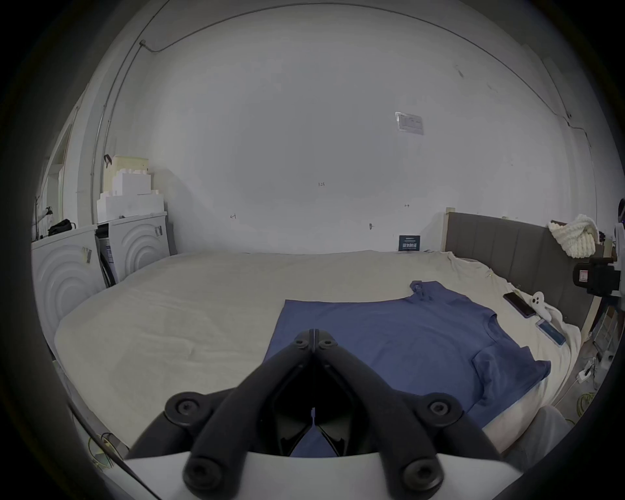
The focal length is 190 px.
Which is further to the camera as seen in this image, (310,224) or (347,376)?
(310,224)

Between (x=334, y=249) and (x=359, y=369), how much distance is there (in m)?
1.223

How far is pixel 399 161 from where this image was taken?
1.109m

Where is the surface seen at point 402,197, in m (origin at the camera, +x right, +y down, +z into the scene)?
(0.630, -0.376, 1.170)

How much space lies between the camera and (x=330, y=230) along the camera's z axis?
49.30 inches

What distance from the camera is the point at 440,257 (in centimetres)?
97.9

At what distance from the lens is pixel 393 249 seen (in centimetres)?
126.1

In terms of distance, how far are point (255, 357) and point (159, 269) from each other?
2.957ft

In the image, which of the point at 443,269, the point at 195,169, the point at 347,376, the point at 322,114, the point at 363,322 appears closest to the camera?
the point at 347,376

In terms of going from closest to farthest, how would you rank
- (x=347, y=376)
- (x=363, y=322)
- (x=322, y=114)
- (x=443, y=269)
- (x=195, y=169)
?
(x=347, y=376) → (x=363, y=322) → (x=443, y=269) → (x=322, y=114) → (x=195, y=169)

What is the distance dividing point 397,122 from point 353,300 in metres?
1.271

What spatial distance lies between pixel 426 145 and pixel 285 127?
1040mm

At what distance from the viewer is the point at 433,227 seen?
1.203 m

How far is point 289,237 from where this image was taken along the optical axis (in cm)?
127.7

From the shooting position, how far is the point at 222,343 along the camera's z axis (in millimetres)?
381

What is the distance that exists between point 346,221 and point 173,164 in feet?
5.016

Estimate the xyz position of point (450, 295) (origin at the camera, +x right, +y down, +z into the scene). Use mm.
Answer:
(506, 164, 548)

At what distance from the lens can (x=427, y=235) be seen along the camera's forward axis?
1220 mm

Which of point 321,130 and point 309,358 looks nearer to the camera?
point 309,358

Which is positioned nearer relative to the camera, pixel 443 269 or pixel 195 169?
pixel 443 269

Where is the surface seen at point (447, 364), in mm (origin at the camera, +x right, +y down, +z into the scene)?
(299, 252, 287)

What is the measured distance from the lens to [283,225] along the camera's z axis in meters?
1.260

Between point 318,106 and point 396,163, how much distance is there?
0.677m
